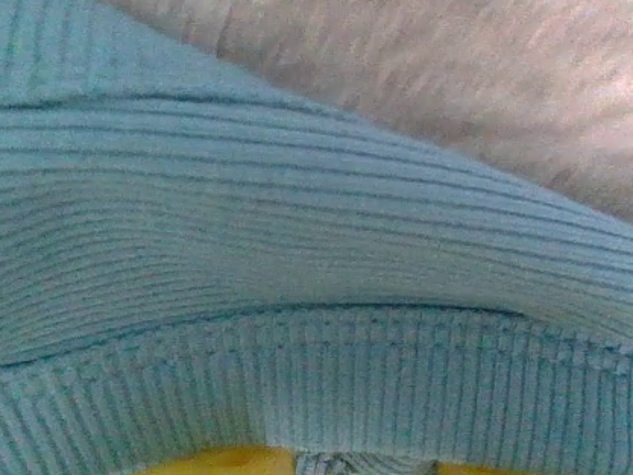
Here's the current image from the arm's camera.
(1) How far into the scene is the surface at (399, 91), counting from the camera?
a: 7 cm b: 14 cm c: 3 cm
Solution: a
(2) How far does the surface at (447, 117) lie from the point of view of this shot?
a: 7 cm b: 3 cm c: 4 cm d: 10 cm
Solution: a
(3) What distance separates the surface at (618, 88) from the camera?
a: 14 cm b: 6 cm
Solution: b
(4) I want to know how far the surface at (330, 208) is from the camera.
a: 11 cm b: 18 cm c: 7 cm
Solution: c
(5) What is the distance between the camera and the surface at (9, 28)?
a: 10 cm b: 22 cm c: 6 cm d: 14 cm
Solution: c
(6) Does the surface at (442, 352) fall at a range of less than 4 cm from the camera?
a: Yes b: No
Solution: b
(7) Tell me how far into the scene the surface at (114, 205) sits, measured from the camera.
a: 13 cm b: 7 cm c: 46 cm d: 25 cm
Solution: b
(8) Find the real distance, not the image one, between the surface at (114, 205) and the surface at (399, 91).
a: 13 cm b: 7 cm c: 3 cm d: 27 cm
Solution: c
